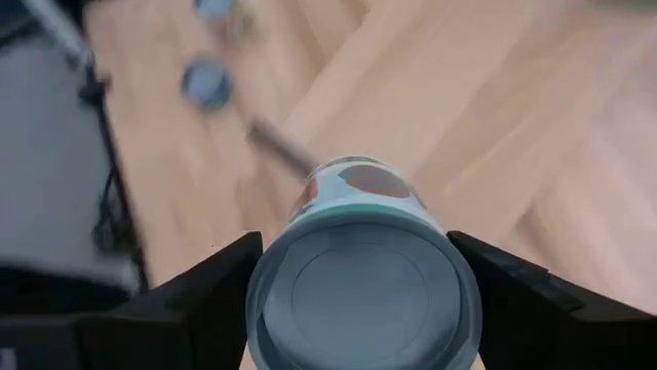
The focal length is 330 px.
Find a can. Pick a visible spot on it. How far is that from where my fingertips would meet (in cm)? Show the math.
Where the fingertips would meet: at (358, 243), depth ~ 10.9 cm
Can: at (363, 302), depth ~ 9.6 cm
Forward = object depth - fingertip depth = 9.6 - 10.9 = -1.3 cm
Right of the fingertips ~ 0.0 cm
Down from the fingertips ~ 1.5 cm
Total distance = sqrt(forward**2 + right**2 + down**2) = sqrt((-1.3)**2 + 0.0**2 + 1.5**2) = 2.0 cm
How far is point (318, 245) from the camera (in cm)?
9.4
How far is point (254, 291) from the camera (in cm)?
8.8
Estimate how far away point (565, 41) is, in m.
0.256
